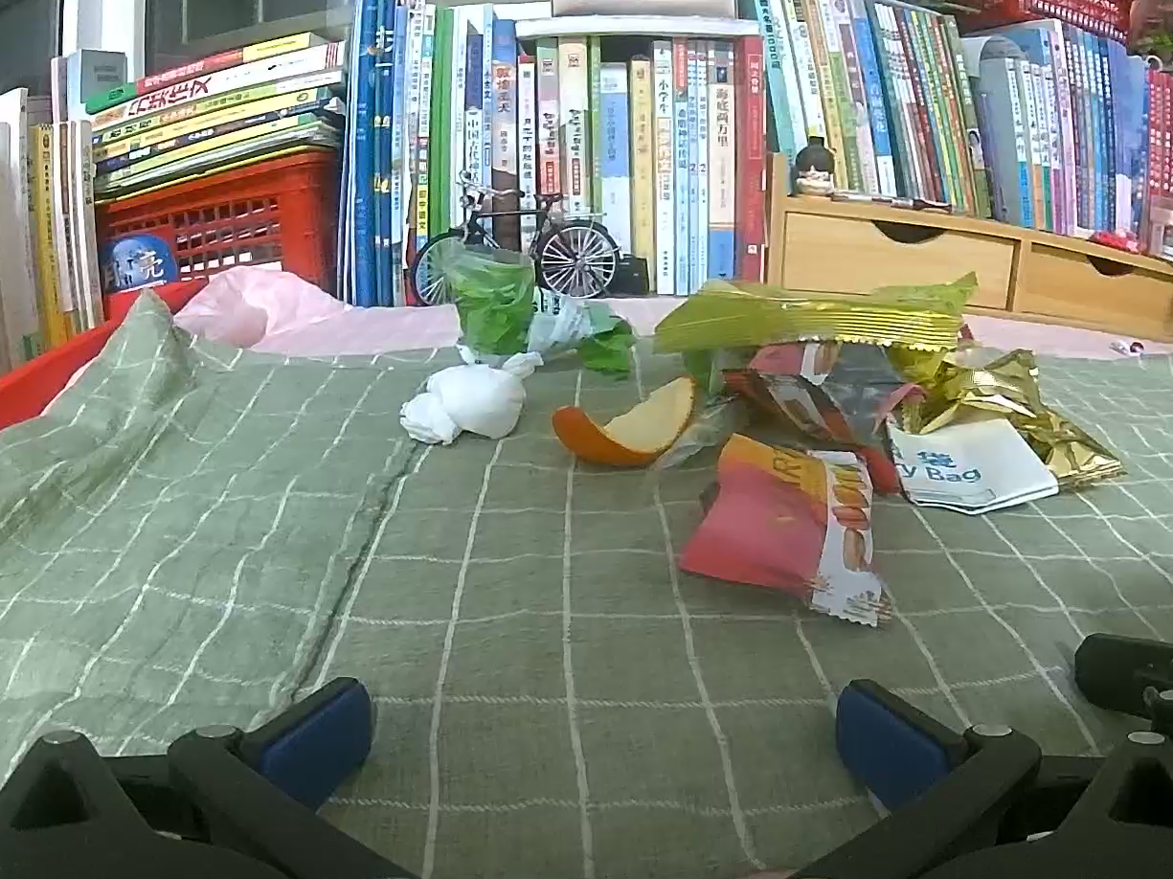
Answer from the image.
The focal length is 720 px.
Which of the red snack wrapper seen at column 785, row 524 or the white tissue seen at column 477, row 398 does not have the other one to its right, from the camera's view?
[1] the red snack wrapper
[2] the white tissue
[1]
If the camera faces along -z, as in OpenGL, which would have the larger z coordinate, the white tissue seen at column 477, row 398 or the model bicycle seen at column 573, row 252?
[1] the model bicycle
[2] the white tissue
[2]
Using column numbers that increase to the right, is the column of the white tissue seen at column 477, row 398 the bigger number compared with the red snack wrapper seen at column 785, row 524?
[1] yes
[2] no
[2]
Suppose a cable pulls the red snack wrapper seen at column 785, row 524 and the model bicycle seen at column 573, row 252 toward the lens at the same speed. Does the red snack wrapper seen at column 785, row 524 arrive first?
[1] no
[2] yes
[2]
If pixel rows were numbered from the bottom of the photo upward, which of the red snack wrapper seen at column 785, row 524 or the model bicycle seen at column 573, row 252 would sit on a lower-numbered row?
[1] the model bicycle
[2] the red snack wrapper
[2]
